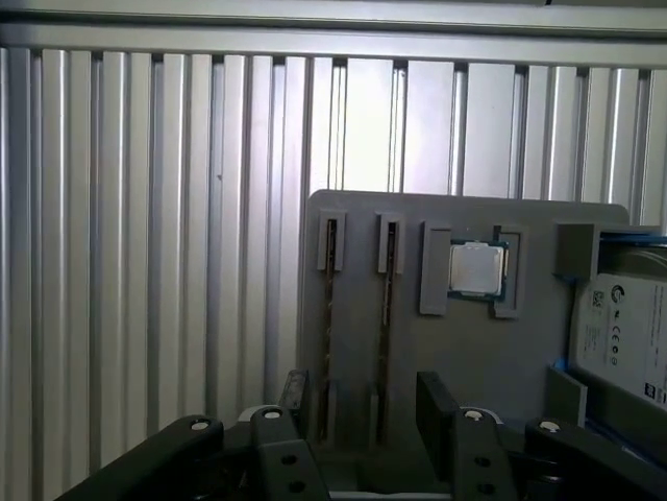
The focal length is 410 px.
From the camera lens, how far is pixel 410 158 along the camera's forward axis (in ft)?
0.878

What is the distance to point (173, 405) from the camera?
0.278 m

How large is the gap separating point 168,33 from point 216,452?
26.8 cm

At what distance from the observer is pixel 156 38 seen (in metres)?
0.268

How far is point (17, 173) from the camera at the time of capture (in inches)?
10.72

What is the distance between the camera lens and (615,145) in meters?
0.265

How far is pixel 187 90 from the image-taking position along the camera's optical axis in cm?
26.9

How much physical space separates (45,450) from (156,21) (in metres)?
0.301

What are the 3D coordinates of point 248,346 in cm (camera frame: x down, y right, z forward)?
(6.1, -5.7, 27.5)

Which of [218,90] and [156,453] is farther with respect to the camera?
[218,90]

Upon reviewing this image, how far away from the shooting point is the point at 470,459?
88mm

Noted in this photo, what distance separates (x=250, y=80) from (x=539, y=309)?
23.9 centimetres

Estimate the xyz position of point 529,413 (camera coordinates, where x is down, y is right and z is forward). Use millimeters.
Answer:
(104, 129, 268)

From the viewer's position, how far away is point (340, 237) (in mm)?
243

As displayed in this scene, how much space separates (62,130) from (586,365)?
1.193 feet

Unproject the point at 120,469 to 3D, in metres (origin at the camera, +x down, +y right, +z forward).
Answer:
(0.044, -0.044, 0.084)

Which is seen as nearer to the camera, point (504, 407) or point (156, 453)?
point (156, 453)

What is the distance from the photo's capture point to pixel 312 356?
270 mm

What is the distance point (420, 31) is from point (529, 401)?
252 mm

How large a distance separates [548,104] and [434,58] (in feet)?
0.263
